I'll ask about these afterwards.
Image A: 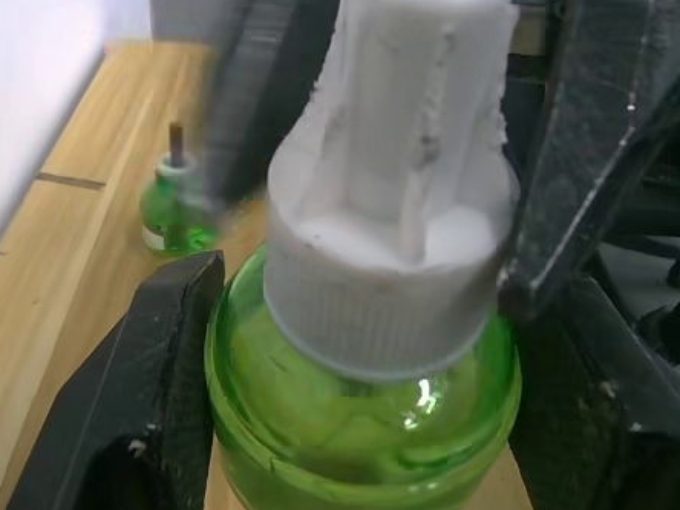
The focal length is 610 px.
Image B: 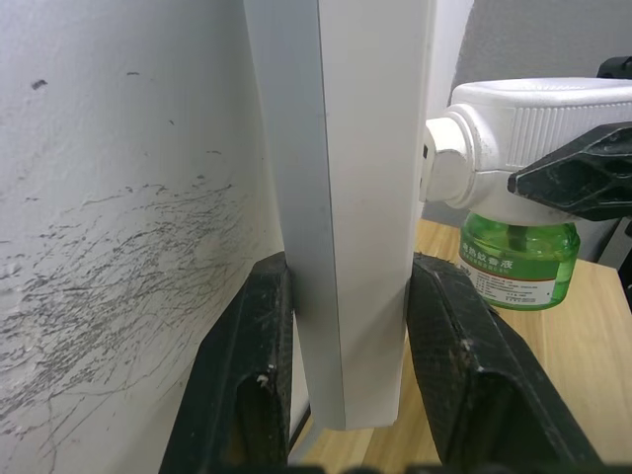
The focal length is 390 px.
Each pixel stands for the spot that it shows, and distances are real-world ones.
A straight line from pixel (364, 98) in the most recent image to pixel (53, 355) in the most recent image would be 9 centimetres long.
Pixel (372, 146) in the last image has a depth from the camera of 7 centimetres.
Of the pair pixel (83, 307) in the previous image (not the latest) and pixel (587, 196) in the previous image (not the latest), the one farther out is pixel (83, 307) in the previous image (not the latest).
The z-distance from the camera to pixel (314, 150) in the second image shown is 7 centimetres.
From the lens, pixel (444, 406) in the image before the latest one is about 7 centimetres away.
